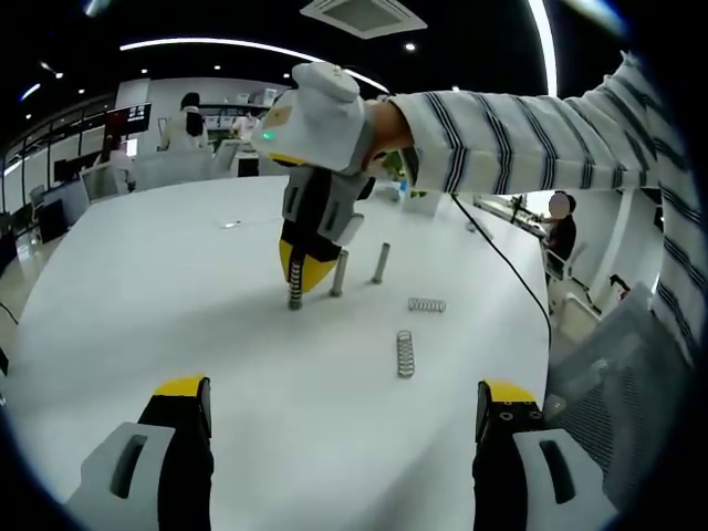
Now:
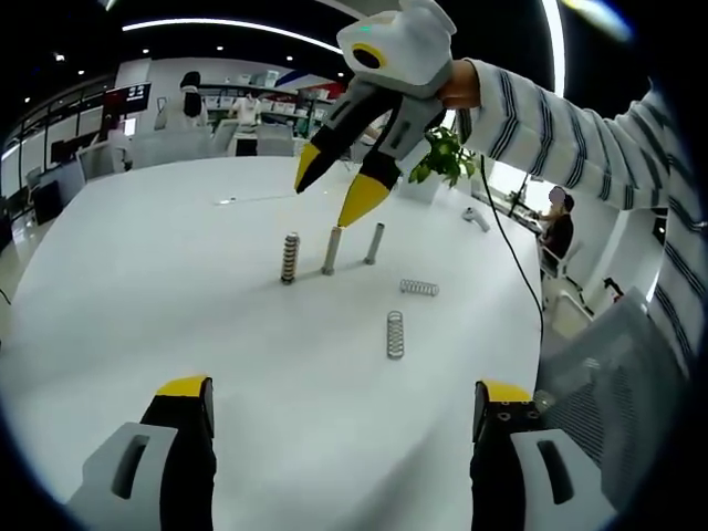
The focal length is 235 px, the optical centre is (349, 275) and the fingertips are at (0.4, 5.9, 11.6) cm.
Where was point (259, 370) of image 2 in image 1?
[267, 391]
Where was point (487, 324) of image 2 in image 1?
[493, 336]
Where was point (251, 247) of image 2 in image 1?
[255, 270]
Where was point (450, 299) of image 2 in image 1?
[457, 313]
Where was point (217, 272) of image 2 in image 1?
[223, 297]
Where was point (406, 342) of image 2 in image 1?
[416, 360]
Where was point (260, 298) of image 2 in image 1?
[266, 322]
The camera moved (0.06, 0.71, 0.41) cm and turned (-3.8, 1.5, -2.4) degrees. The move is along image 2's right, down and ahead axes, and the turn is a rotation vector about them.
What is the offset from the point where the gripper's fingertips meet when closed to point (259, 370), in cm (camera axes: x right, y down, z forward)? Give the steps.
Match in image 1: (267, 391)
Lens distortion: too large to triangulate
Estimated depth ≈ 15.8 cm
Right of the camera ≈ -6.8 cm
Down from the camera ≈ 7.1 cm
Offset = (right, down, depth) - fingertips = (-6.8, 7.1, 15.8) - (0.4, 5.9, 11.6) = (-7.2, 1.2, 4.2) cm
Between the fingers? no
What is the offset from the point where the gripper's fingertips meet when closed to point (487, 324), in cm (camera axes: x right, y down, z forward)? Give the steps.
Match in image 1: (493, 336)
Lens distortion: too large to triangulate
Estimated depth ≈ 27.3 cm
Right of the camera ≈ 18.7 cm
Down from the camera ≈ 6.6 cm
Offset = (right, down, depth) - fingertips = (18.7, 6.6, 27.3) - (0.4, 5.9, 11.6) = (18.3, 0.7, 15.7) cm
Between the fingers? no
